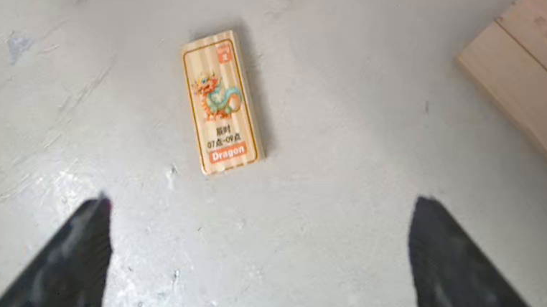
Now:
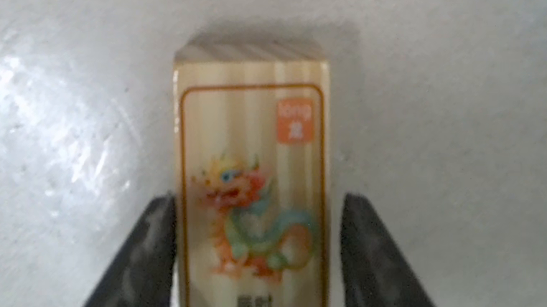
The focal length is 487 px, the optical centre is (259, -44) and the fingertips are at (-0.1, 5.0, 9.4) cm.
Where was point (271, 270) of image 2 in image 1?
[227, 114]
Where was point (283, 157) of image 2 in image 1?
[222, 68]
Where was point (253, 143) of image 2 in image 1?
[211, 66]
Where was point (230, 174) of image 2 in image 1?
[205, 80]
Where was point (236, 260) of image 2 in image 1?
[213, 113]
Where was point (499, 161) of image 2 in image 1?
[358, 93]
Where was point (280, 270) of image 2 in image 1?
[230, 113]
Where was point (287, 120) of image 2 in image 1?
[221, 54]
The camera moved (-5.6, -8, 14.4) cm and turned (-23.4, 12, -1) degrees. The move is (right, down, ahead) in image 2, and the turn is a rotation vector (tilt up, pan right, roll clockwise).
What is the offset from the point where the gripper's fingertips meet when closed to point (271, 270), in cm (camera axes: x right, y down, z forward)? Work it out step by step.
In image 1: (227, 114)
Lens distortion: small
Without the rotation = (227, 114) rotated by (23.4, -12, 1) degrees = (123, -91)
Disparity in y = -91 - 270 = -361 px
Pixels from centre = -91 - (-44) = -47 px
Depth = (focal length × move down - pixels from centre × move ahead) / disparity = (487 × (-8) - (-47) × 14.4) / (-361) = (-3896 - (-676.8)) / (-361) = -3219.2 / (-361) = 8.9 cm
Right of the camera ≈ 0.2 cm
Down from the camera ≈ 5.4 cm
Offset = (right, down, depth) - fingertips = (0.2, 5.4, 8.9) - (-0.1, 5.0, 9.4) = (0.3, 0.4, -0.5) cm
If I closed now, would that point be between the fingertips? yes
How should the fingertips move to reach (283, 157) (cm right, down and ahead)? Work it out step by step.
In image 1: (222, 68)
Lens distortion: small
Without the rotation = (222, 68) rotated by (23.4, -12, 1) degrees = (115, -136)
Disparity in y = -136 - 157 = -293 px
Pixels from centre = -136 - (-44) = -92 px
Depth = (focal length × move down - pixels from centre × move ahead) / disparity = (487 × (-8) - (-92) × 14.4) / (-293) = (-3896 - (-1324.8)) / (-293) = -2571.2 / (-293) = 8.8 cm
Right of the camera ≈ 0.4 cm
Down from the camera ≈ 3.4 cm
Offset = (right, down, depth) - fingertips = (0.4, 3.4, 8.8) - (-0.1, 5.0, 9.4) = (0.5, -1.6, -0.6) cm
If I closed now, would that point be between the fingertips? maybe
